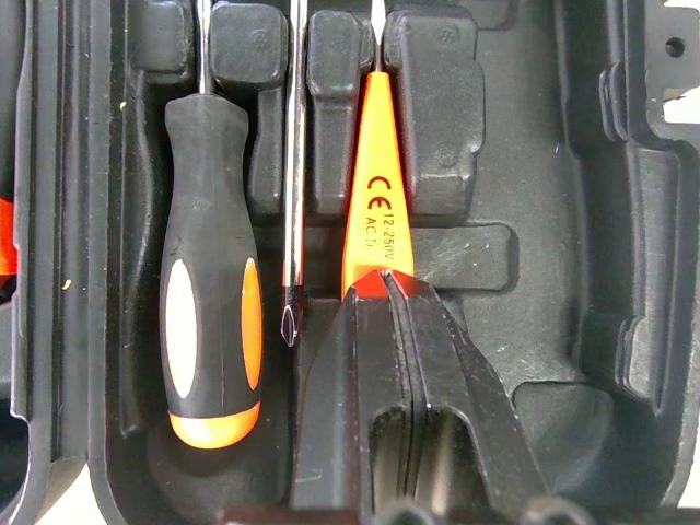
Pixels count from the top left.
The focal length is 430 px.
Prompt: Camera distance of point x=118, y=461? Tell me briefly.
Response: It's roughly 9.1 centimeters from the lens.

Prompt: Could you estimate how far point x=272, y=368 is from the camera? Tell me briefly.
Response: Around 11.2 centimeters.

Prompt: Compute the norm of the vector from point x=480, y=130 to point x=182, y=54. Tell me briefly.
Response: It's about 7.1 centimeters.

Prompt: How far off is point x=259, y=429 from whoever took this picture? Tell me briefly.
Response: Around 11.3 centimeters.

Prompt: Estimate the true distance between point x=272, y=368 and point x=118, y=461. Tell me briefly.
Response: Looks like 3.9 centimeters.

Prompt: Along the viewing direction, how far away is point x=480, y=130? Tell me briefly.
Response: Point x=480, y=130 sits about 10.0 centimeters away.

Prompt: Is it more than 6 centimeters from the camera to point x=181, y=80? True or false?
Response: True.

